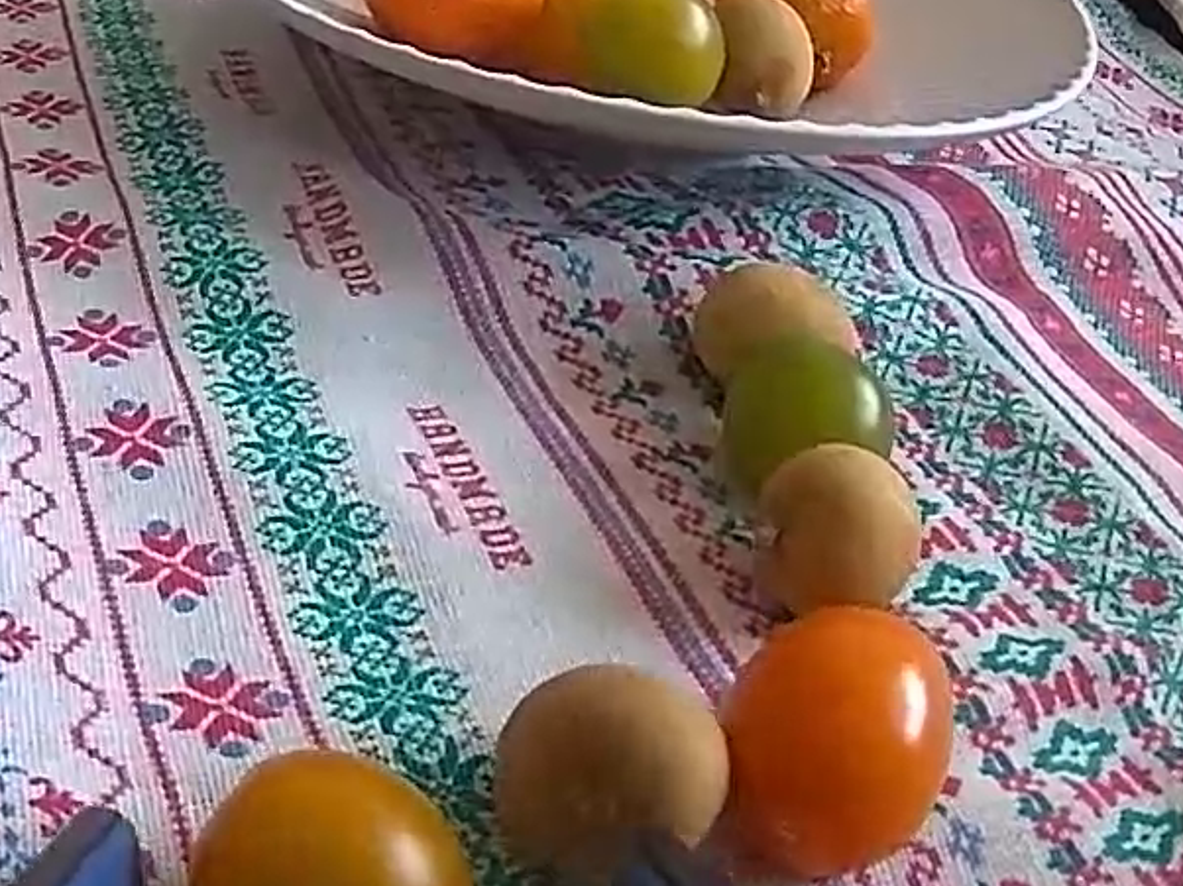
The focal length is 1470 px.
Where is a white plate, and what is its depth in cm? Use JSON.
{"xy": [991, 36], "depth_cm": 31.8}
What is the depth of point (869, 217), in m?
0.29
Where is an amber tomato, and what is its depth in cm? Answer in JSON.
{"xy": [333, 881], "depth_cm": 14.7}
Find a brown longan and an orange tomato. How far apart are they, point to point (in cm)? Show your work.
Brown longan: pixel (612, 767), depth ≈ 16.5 cm
Orange tomato: pixel (838, 737), depth ≈ 16.8 cm
Offset in the image plane ≈ 2.8 cm
Depth offset = 16.8 - 16.5 = 0.3 cm
Distance = √(offset in the image plane² + depth offset²) = √(2.8² + 0.3²) = 2.8 cm
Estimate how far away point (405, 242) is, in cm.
27.4
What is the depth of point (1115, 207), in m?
0.30
